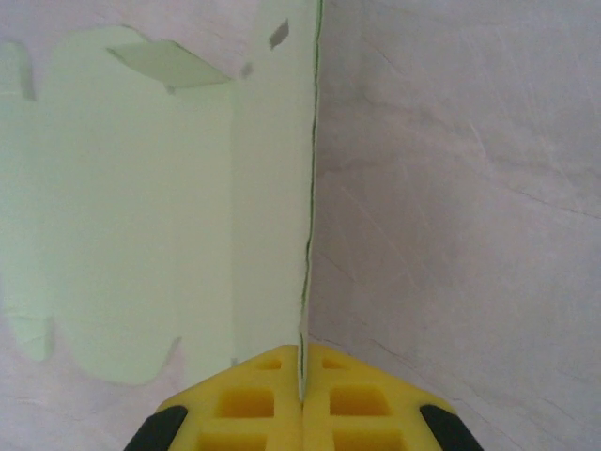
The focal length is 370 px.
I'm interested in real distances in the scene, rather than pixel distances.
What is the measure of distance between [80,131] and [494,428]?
278mm

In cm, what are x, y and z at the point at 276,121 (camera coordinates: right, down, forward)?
(-1.0, -5.3, 18.5)

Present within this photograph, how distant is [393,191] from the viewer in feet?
0.576

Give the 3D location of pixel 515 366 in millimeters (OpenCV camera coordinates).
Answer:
(103, 66, 172)

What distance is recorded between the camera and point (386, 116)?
0.564ft

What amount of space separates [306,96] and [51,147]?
165 millimetres

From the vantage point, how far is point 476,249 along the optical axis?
16.9 centimetres

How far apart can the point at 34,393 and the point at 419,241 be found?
0.283m

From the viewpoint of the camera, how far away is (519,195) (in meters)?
0.161

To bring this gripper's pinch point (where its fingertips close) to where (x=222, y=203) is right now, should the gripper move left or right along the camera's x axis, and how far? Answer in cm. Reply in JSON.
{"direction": "left", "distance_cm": 4.1}

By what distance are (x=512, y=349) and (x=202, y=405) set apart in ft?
0.529

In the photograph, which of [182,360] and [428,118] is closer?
[428,118]

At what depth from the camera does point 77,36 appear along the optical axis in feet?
0.691

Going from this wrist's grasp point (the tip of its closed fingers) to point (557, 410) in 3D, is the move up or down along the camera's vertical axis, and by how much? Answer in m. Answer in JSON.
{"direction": "down", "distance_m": 0.050}

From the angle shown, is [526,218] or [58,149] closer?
[526,218]

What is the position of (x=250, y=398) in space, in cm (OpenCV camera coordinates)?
(-0.9, 3.4, 7.3)

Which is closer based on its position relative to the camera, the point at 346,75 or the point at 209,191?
the point at 346,75

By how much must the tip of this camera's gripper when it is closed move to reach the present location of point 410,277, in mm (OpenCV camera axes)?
(54, -10, 87)

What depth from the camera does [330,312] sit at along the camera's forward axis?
0.633 feet

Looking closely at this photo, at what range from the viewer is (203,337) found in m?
0.215

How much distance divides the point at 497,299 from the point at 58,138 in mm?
260

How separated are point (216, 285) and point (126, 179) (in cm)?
8.2

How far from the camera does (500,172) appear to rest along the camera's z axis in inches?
6.39

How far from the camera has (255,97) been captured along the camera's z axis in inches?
7.32

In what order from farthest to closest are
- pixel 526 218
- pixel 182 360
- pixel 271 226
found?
pixel 182 360, pixel 271 226, pixel 526 218

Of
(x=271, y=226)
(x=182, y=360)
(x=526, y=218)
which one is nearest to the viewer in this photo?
(x=526, y=218)

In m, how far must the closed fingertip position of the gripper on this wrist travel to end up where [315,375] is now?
0.019
